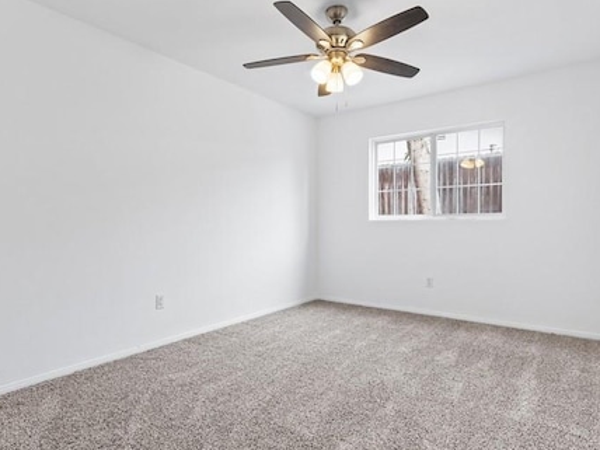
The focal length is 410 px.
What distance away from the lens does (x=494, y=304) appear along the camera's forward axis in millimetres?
3997

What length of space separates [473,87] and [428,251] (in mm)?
1747

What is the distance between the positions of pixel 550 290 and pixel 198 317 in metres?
3.16

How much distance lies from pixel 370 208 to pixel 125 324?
2914mm

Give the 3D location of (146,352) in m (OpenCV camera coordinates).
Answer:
(-1.17, 0.97, 3.23)

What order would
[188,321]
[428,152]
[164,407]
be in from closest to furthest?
[164,407]
[188,321]
[428,152]

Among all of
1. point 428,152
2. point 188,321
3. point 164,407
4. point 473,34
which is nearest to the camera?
point 164,407

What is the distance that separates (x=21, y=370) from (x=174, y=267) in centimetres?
125

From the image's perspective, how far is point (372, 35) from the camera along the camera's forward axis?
2.31 m

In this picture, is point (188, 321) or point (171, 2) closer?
point (171, 2)

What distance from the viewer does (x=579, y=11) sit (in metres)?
2.59

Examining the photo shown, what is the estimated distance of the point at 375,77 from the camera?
3841mm

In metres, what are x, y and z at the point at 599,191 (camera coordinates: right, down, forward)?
(2.54, -0.29, 3.42)

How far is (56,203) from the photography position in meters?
2.73

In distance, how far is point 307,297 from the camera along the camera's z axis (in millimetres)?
5146

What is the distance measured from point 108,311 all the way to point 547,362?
3.14 meters

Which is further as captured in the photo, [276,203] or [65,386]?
[276,203]

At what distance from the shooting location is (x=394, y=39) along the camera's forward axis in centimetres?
302

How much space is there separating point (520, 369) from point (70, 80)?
3.60 m

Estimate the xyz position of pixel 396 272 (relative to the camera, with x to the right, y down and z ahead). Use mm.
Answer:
(1083, 529, 4639)

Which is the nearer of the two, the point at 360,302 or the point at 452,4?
the point at 452,4

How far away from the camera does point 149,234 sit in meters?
3.31

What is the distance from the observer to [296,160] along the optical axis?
4.94 m
